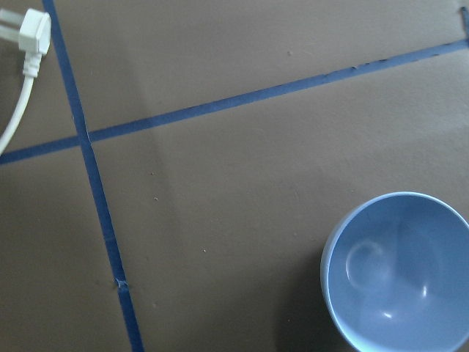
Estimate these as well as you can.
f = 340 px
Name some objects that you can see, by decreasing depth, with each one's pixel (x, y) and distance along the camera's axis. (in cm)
1. light blue bowl: [395, 270], 30.4 cm
2. white power plug: [31, 31], 27.8 cm

